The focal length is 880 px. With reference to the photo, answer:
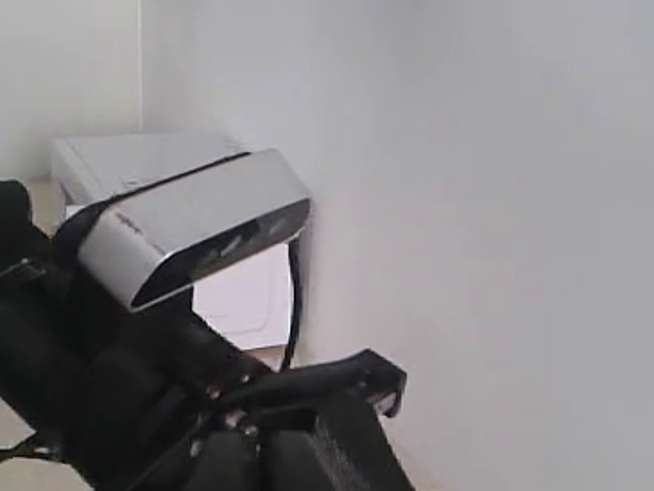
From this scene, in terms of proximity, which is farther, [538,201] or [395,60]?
[395,60]

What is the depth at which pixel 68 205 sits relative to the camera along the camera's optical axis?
55.49 inches

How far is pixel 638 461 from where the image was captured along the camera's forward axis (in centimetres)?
78.9

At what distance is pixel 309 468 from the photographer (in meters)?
0.104

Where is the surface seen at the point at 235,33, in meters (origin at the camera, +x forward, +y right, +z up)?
(1.520, -0.158, 0.366)

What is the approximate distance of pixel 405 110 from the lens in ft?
3.465

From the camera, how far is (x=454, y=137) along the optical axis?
97.7 centimetres

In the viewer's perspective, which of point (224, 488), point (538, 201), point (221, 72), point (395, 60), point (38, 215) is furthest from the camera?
point (38, 215)

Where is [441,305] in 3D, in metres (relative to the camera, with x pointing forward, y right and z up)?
(1.040, 0.132, -0.070)

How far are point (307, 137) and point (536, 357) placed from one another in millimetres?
549

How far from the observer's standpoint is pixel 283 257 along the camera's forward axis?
1.330 metres

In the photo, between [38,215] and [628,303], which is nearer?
[628,303]

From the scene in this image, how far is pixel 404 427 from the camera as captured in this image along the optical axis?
3.762 feet

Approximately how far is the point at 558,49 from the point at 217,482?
2.547 feet

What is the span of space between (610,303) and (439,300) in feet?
0.886

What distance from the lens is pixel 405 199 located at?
3.545 feet

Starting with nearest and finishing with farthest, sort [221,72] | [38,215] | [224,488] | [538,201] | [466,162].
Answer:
1. [224,488]
2. [538,201]
3. [466,162]
4. [221,72]
5. [38,215]

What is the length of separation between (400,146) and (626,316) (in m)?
0.385

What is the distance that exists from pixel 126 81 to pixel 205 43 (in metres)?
0.484

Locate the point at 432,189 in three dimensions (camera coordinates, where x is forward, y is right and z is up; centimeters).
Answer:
(102.6, 12.0, 6.5)

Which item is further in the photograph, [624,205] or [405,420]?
[405,420]

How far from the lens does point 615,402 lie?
31.80 inches

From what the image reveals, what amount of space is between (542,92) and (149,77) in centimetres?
136.0
